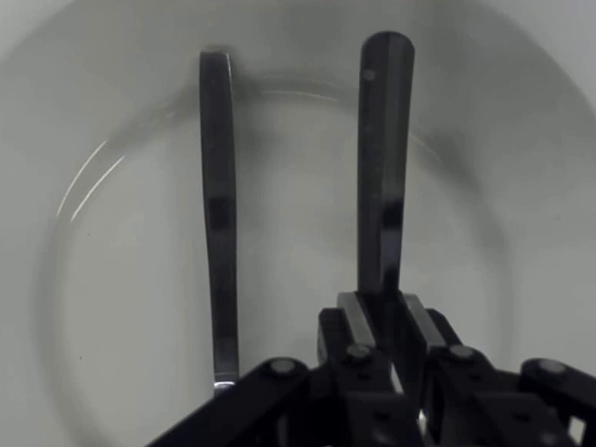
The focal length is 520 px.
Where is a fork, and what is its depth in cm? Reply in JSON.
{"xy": [384, 142], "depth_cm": 15.8}
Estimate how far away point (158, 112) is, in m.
0.190
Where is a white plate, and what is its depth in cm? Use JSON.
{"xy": [574, 220], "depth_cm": 18.2}
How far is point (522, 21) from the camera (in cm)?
19.4
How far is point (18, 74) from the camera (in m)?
0.176
